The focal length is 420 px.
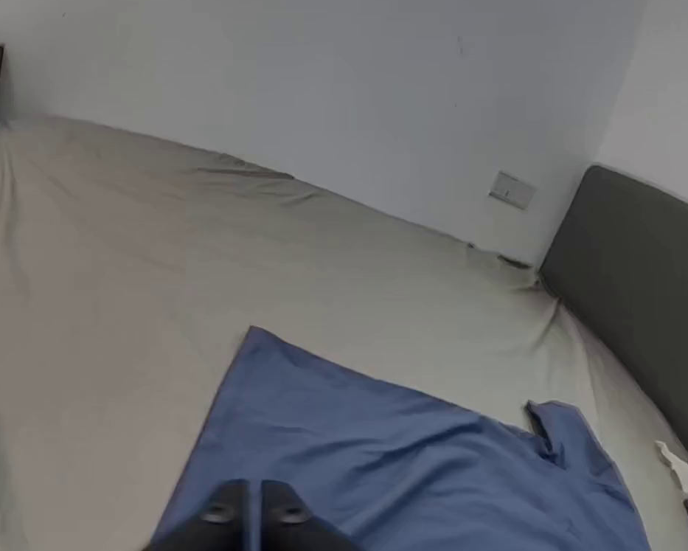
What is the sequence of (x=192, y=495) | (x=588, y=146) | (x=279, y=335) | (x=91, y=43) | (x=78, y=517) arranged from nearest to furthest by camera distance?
(x=78, y=517)
(x=192, y=495)
(x=279, y=335)
(x=91, y=43)
(x=588, y=146)

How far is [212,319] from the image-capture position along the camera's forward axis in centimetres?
56.3

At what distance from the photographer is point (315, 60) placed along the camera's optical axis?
4.223 feet

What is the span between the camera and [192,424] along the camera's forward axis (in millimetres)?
385

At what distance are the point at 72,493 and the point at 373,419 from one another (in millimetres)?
346

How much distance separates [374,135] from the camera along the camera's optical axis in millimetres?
1407

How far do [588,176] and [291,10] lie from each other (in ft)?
3.944

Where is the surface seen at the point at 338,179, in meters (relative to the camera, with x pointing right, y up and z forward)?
(-0.015, 0.338, 1.464)

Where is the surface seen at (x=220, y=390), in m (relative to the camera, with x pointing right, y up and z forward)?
(-0.136, -0.130, 0.443)

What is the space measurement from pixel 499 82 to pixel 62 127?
5.260 ft

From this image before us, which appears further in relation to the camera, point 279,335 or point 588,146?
point 588,146

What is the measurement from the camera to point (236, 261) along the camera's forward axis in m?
0.762

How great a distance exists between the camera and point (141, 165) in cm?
115.2

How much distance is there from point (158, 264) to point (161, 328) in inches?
7.38

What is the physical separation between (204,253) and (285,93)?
2.681ft

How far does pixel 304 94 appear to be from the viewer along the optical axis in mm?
1333

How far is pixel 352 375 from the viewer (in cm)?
56.0

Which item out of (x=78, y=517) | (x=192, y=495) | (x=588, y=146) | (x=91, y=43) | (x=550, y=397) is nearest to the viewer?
(x=78, y=517)

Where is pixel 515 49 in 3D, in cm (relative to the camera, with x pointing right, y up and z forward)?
(64.1, 79.0, 130.4)

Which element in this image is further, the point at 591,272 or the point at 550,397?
the point at 591,272

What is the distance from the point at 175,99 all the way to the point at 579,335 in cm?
148.0

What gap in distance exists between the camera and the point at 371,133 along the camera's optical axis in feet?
4.605

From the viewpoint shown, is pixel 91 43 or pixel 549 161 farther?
pixel 549 161
